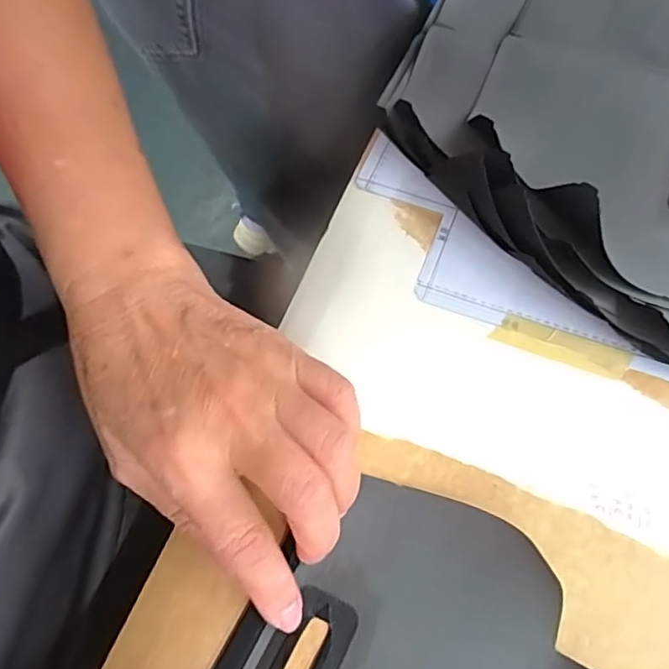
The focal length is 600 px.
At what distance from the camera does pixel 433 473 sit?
0.892 ft

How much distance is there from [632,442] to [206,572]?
0.655 ft

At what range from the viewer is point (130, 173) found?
27.5cm

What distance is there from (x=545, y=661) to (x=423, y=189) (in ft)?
0.785

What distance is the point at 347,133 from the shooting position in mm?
453

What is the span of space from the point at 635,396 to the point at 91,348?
0.244 meters

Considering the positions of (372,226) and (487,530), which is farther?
(372,226)

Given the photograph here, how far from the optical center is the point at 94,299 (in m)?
0.255

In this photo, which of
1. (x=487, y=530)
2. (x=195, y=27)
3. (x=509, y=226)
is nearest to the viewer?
(x=487, y=530)

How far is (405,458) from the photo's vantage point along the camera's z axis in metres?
0.276

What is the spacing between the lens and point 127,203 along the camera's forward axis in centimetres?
26.8

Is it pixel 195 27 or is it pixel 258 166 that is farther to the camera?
pixel 258 166

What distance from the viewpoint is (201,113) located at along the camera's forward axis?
0.471m

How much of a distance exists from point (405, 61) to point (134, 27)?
0.182 metres

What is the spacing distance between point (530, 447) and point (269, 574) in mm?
128

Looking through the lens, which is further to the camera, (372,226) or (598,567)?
(372,226)

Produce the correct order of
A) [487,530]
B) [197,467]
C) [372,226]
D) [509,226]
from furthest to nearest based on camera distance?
[372,226] > [509,226] > [487,530] > [197,467]

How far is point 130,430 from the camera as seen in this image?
23.5 cm

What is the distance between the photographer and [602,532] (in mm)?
253

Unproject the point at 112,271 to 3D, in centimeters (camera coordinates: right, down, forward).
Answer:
(-8.9, -2.6, 25.8)

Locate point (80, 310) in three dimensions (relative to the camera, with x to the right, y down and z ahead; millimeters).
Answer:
(-101, -9, 257)

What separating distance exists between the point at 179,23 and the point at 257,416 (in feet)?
0.940

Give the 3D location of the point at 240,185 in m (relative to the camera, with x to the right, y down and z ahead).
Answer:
(-0.085, -0.139, 0.575)
